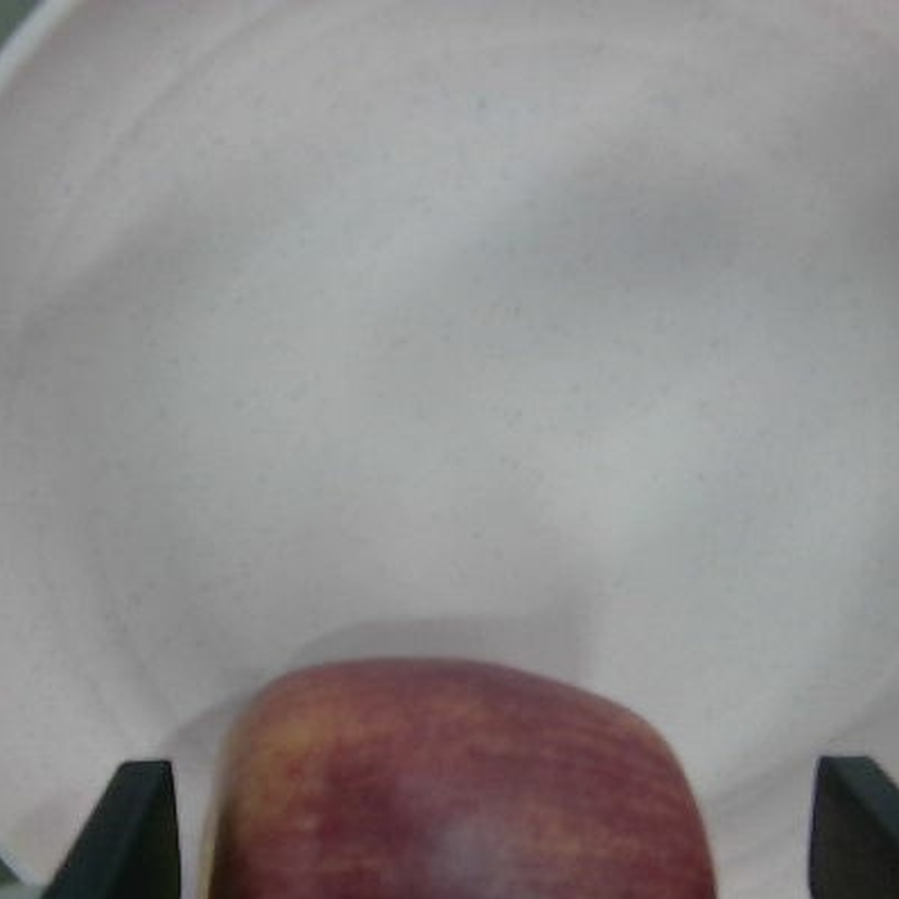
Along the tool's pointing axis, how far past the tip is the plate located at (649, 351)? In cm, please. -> 1.5 cm
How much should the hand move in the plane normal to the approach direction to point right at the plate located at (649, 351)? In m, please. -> right 0.024 m / up 0.065 m
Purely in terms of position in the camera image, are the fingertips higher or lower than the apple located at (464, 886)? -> higher
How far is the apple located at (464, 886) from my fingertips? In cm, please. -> 4.4 cm
